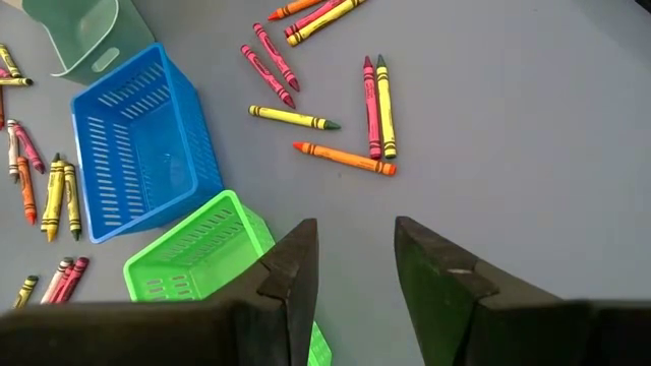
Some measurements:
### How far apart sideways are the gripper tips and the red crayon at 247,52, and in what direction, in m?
0.086 m to the left

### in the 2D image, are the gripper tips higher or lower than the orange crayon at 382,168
lower

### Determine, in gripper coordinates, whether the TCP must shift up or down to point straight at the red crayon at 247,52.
up

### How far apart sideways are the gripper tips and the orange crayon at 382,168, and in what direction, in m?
0.035 m to the right

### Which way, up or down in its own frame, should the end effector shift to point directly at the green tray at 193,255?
down

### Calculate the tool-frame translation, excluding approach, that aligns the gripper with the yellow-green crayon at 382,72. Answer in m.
0.037 m to the right / 0.045 m up

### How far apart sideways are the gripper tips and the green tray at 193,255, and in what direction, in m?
0.125 m to the left

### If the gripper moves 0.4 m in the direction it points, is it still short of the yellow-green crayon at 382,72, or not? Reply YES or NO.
NO

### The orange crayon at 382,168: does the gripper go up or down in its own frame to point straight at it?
down

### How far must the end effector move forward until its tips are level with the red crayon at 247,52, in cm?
25.1 cm

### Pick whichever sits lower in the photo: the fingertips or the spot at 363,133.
the fingertips

